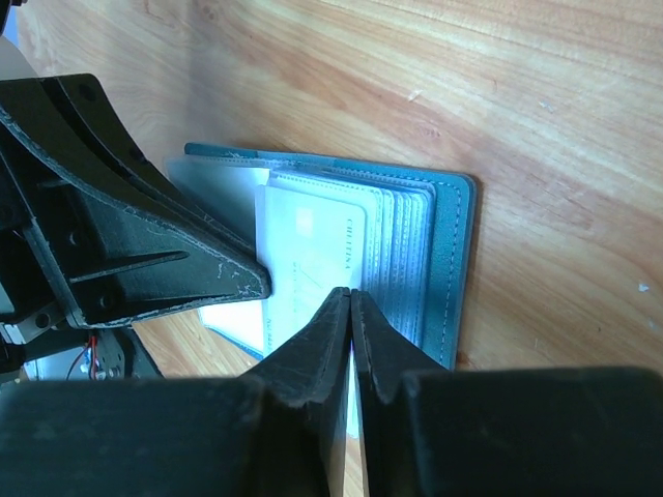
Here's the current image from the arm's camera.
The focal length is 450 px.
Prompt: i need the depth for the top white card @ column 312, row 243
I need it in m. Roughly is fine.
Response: Around 0.16 m

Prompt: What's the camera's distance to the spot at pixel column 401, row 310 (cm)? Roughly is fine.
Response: Around 15 cm

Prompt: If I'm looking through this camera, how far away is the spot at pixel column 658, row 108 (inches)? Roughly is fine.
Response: Around 4 in

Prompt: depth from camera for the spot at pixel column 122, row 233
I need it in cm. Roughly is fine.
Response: Around 19 cm

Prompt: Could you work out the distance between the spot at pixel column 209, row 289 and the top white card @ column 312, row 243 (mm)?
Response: Around 53 mm

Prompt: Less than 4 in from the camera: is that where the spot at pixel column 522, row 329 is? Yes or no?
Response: No

